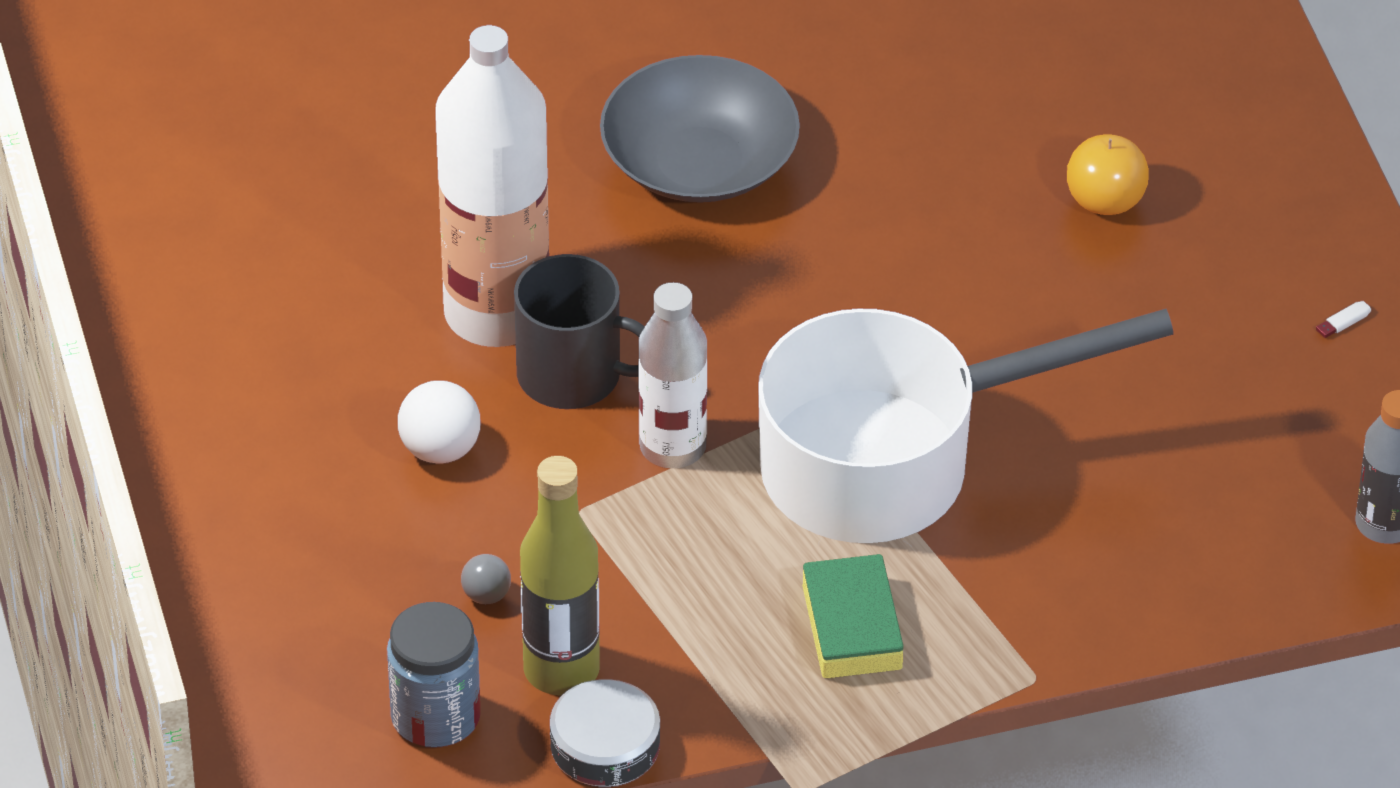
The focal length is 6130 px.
<question>Give me the range from the camera to the point at (707, 5). (Unit: m) Use a full sentence.</question>
<answer>Measured from the camera, the point at (707, 5) is 5.32 meters away.</answer>
<question>Is the plug at (1343, 319) at less than 10 meters from the camera? Yes or no?</question>
<answer>yes</answer>
<question>Compute the depth of the jar at (433, 674) in camera coordinates. (Unit: m) Use a full sentence.</question>
<answer>From the lens, the jar at (433, 674) is about 4.69 meters away.</answer>
<question>Report the point-to-point distance between the point at (707, 5) and the ball at (486, 579). (Unit: m) Use a full sentence.</question>
<answer>The point at (707, 5) and the ball at (486, 579) are 0.71 meters apart.</answer>
<question>Give me the range from the camera to the bowl at (699, 127). (Unit: m) Use a full sentence.</question>
<answer>Seen from the camera, the bowl at (699, 127) lies at a depth of 5.21 meters.</answer>
